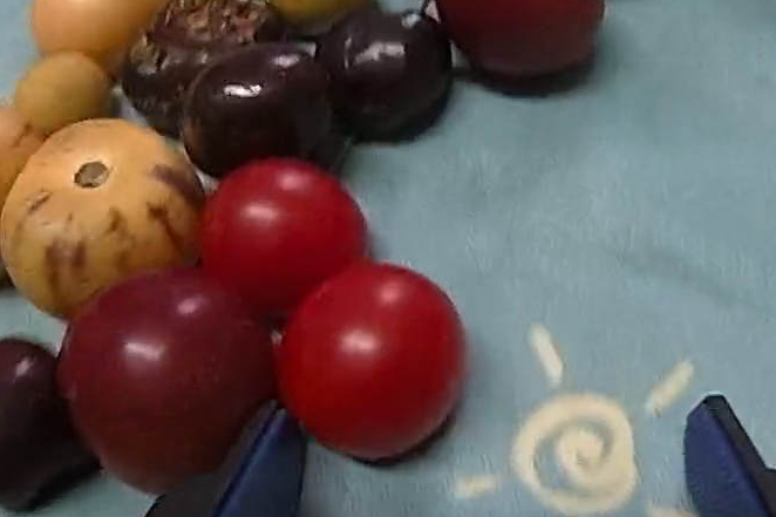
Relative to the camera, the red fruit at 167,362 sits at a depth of 0.10 meters.
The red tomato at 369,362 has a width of 0.03 meters.
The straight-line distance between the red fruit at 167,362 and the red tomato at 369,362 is 0.03 meters.
